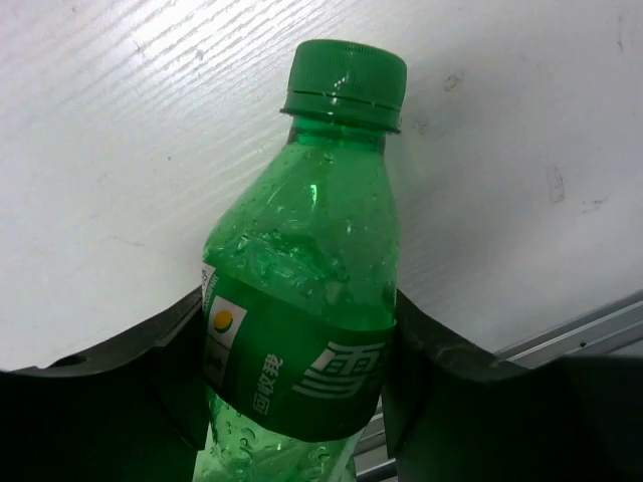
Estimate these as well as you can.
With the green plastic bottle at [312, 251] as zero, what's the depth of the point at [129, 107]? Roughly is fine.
by 0.04 metres
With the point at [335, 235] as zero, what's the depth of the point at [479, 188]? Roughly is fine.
by 0.05 metres
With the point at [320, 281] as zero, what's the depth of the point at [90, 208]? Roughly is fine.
by 0.05 metres
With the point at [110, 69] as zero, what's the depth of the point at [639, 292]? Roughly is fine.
by 0.03 metres
